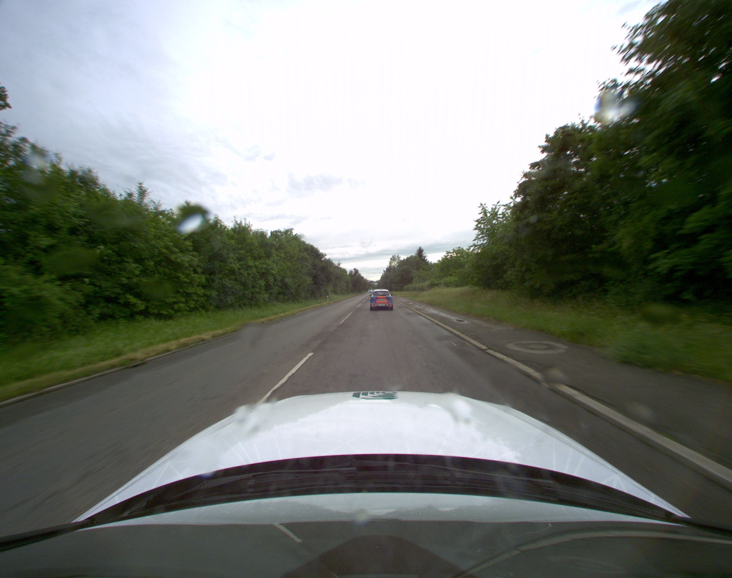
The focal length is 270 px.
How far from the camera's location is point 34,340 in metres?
8.43

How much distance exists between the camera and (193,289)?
15914mm

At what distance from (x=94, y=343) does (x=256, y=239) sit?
62.8ft

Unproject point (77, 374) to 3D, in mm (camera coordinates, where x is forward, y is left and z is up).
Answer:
(5608, 6005, -1757)

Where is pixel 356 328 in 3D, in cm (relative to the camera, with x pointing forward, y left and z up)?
(1101, 60, -161)

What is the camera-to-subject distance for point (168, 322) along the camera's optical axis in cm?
1355

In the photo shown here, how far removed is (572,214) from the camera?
35.4 feet

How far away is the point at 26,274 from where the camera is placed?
8.83 metres

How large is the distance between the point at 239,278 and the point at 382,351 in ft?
55.0

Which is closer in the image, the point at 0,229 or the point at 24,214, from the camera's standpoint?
the point at 0,229

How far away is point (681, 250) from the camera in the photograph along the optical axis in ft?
20.4

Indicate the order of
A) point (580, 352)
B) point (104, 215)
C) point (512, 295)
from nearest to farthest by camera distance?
1. point (580, 352)
2. point (104, 215)
3. point (512, 295)

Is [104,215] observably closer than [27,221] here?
No

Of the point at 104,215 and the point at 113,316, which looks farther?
the point at 113,316

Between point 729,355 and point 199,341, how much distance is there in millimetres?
12363

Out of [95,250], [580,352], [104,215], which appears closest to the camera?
[580,352]

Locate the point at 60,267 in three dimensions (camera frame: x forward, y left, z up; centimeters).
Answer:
(988, 1120, 70)

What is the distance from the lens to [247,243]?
2194 centimetres

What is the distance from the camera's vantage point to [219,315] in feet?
58.3

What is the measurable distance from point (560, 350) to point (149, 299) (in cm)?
1716

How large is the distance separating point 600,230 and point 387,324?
9.66 metres

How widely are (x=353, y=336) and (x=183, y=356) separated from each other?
15.8ft

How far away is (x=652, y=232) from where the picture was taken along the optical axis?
7291 mm
